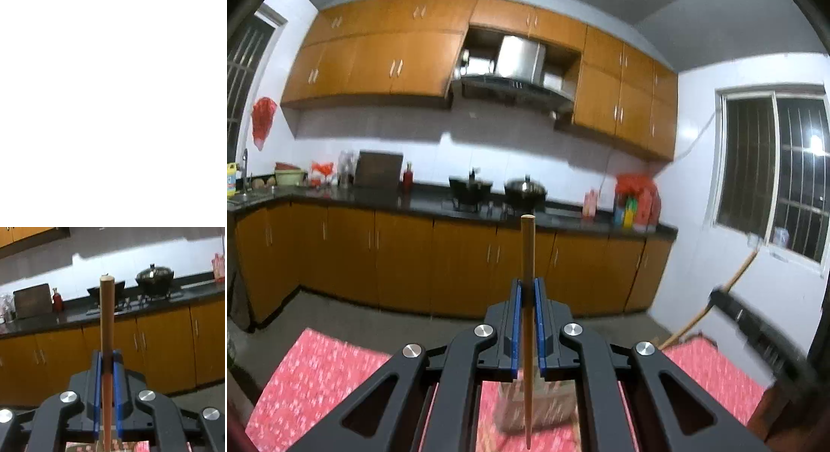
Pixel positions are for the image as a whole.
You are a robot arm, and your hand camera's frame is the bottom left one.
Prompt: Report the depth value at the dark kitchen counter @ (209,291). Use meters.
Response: 1.391 meters

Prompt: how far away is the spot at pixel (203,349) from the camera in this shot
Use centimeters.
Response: 143.2 centimeters

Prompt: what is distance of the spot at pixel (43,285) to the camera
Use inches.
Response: 75.6 inches

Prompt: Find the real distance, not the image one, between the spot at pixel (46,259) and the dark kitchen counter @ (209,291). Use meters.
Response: 1.523 meters

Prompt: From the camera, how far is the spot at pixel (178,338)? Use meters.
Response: 1.418 meters

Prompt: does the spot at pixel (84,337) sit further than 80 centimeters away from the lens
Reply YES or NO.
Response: YES

